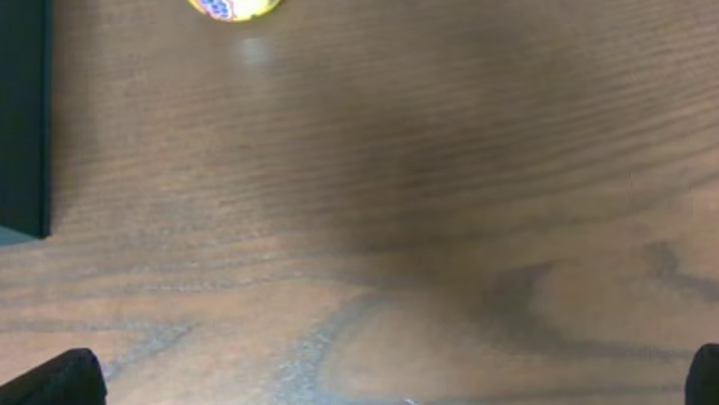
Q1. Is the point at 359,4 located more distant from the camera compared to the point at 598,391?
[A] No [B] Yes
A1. B

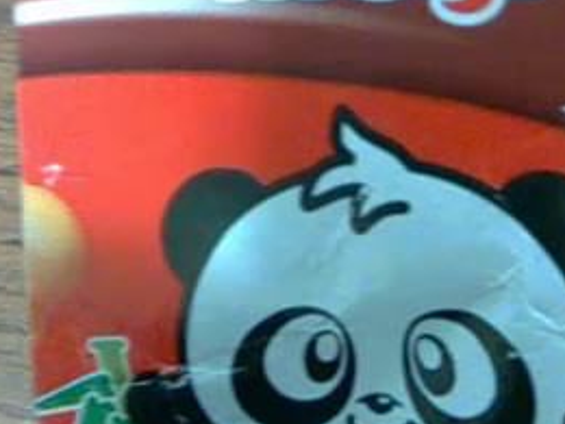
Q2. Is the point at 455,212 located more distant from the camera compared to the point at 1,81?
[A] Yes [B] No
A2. B

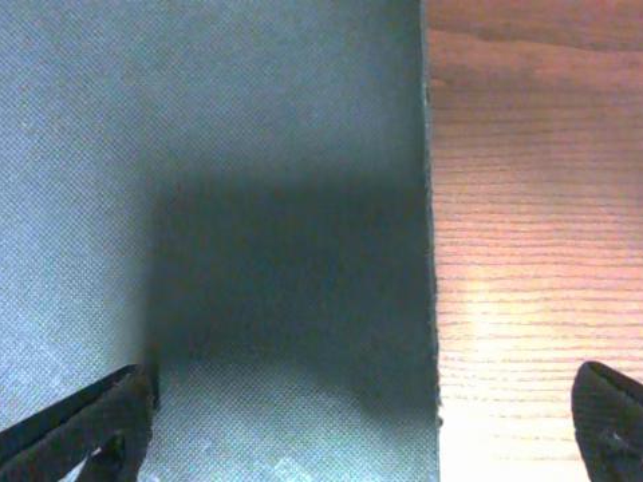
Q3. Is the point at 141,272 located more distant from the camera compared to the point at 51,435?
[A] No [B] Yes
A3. B

